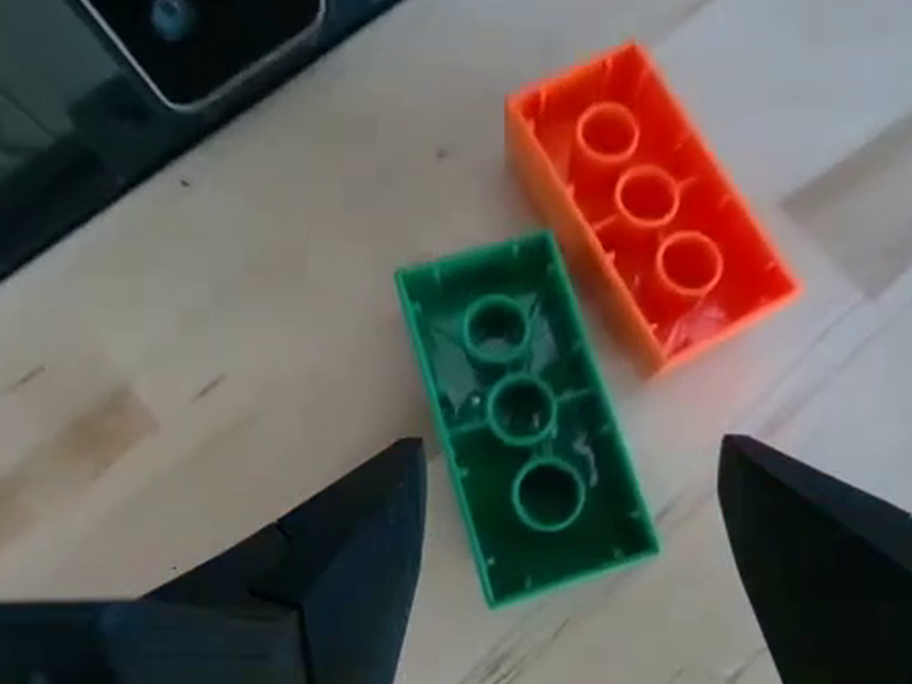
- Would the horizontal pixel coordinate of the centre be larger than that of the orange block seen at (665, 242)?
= no
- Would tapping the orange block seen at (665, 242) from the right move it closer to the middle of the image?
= yes
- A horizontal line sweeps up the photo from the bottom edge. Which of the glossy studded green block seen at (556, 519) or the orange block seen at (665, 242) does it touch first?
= the glossy studded green block
